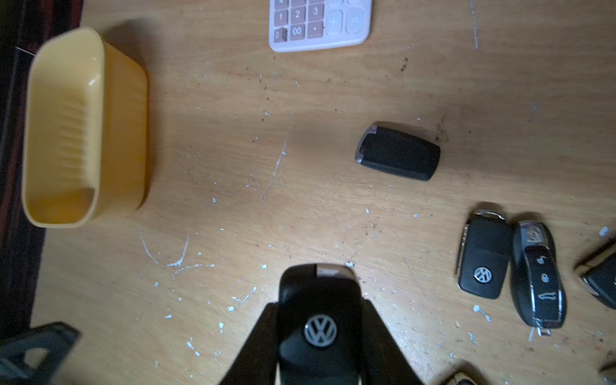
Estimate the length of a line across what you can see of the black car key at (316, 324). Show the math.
Physical size ≈ 2.9 cm
Endpoints: (277, 324), (361, 324)
Apparent size = 361 − 277 = 84 px
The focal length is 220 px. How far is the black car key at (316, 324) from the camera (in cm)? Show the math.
Depth = focal length × physical size ÷ apparent size = 220 × 2.9 ÷ 84 = 7.6 cm
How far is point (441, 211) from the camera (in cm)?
20.8
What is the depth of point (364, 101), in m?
0.236
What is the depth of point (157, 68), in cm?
33.3
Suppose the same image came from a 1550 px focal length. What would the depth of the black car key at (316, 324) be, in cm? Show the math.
Depth = focal length × physical size ÷ apparent size = 1550 × 2.9 ÷ 84 = 53.5 cm
